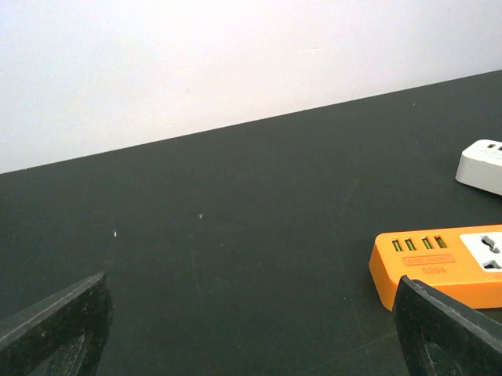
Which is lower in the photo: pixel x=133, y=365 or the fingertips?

pixel x=133, y=365

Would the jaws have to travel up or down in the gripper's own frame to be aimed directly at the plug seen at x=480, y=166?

down

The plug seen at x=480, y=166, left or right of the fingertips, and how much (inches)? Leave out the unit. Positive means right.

+8.8

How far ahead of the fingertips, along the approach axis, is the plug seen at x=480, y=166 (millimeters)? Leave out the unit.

215

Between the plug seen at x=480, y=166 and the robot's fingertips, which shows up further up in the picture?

the plug seen at x=480, y=166

